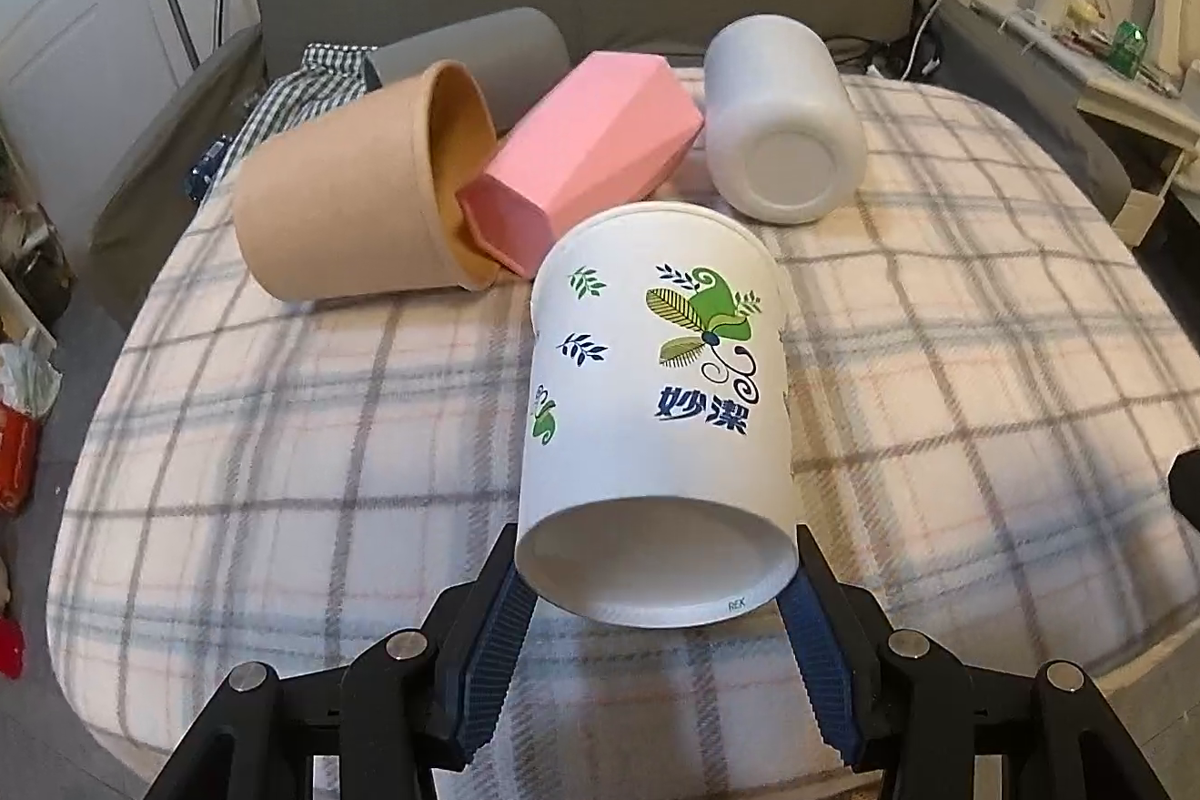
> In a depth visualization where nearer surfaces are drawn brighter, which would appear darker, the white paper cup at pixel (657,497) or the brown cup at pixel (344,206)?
The brown cup
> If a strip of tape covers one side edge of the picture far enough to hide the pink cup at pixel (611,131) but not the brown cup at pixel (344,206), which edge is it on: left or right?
Right
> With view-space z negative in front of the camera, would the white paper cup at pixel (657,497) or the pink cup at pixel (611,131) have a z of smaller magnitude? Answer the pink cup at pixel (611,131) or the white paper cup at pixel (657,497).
The white paper cup
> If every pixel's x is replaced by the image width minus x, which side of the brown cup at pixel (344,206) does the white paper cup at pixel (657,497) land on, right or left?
Left
